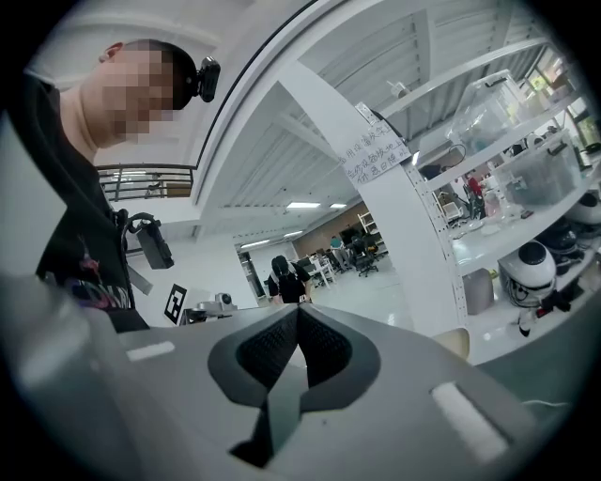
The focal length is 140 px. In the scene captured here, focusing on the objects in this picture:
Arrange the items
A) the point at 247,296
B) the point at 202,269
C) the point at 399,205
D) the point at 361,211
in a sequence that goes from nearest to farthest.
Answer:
the point at 399,205 < the point at 202,269 < the point at 247,296 < the point at 361,211

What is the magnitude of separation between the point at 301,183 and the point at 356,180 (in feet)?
8.785

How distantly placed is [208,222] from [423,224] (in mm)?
3076

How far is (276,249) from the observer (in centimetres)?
535.5

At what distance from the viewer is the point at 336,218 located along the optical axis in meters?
4.942

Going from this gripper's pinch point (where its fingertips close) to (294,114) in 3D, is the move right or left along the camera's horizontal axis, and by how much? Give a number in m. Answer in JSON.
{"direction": "left", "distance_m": 0.082}

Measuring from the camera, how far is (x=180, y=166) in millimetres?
2126

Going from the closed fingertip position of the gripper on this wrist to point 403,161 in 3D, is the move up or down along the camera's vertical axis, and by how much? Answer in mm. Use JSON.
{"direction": "up", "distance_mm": 380}

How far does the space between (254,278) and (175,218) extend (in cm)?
314.1

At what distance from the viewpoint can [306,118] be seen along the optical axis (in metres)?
1.552

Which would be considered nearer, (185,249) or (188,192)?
(188,192)

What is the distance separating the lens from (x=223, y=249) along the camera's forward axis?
364.4 cm

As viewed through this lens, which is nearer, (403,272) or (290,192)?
(403,272)

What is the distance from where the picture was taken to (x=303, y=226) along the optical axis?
18.162 ft

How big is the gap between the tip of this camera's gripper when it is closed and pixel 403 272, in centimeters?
63.7

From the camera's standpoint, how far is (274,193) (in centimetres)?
303.0

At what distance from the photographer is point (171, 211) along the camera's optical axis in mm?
1854

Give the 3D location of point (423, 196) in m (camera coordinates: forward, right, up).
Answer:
(0.509, 0.547, 0.185)

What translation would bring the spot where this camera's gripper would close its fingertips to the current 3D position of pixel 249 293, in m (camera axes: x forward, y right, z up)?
(3.547, -1.443, -1.498)

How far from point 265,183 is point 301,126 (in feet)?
4.220

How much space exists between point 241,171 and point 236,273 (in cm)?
275.5

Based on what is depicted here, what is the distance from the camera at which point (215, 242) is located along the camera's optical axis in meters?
3.539

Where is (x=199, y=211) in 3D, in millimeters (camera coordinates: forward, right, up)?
(2155, -1792, 457)

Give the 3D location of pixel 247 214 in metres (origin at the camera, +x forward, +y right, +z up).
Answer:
(3.102, -1.239, 0.531)

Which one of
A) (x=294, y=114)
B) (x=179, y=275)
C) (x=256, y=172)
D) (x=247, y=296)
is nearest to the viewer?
(x=294, y=114)

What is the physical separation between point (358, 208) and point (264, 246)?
360.3 centimetres

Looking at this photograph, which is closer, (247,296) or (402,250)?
(402,250)
